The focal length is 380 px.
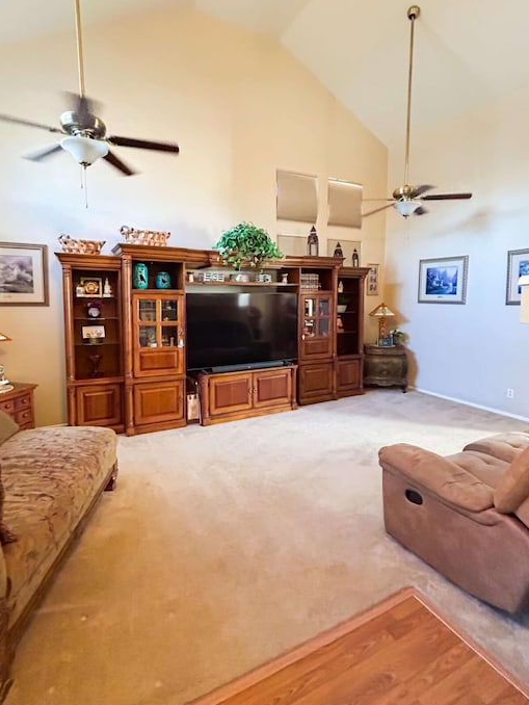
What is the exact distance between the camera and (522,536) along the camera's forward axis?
67.4 inches

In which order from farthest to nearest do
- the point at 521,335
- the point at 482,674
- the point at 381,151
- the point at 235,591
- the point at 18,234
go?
the point at 381,151
the point at 521,335
the point at 18,234
the point at 235,591
the point at 482,674

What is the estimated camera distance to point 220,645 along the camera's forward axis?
67.7 inches

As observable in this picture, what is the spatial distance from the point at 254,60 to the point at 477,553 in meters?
5.91

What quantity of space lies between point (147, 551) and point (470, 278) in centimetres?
509

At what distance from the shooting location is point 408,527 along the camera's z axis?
2.26 metres

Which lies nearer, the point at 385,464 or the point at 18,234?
the point at 385,464

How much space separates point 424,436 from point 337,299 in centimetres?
237

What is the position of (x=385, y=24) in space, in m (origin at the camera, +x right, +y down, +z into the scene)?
(1.42, -3.87, 4.28)

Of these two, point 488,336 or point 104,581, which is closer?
point 104,581

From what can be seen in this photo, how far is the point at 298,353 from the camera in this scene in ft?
17.3

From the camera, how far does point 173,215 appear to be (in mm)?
4666

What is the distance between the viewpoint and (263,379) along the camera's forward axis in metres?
4.93

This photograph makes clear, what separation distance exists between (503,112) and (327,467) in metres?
4.84

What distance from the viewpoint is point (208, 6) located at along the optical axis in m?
4.32

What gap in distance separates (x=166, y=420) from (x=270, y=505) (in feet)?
6.48

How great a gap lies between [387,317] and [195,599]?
5294 mm

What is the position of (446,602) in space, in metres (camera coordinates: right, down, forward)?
(0.89, 1.22, 1.95)

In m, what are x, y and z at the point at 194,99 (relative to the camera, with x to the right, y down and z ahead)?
(-0.89, -3.24, 4.62)

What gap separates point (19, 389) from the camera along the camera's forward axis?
3.64 meters

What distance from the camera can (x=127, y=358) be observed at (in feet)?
13.4

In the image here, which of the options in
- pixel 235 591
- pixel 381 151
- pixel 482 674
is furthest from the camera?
pixel 381 151

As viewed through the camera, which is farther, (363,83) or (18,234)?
(363,83)
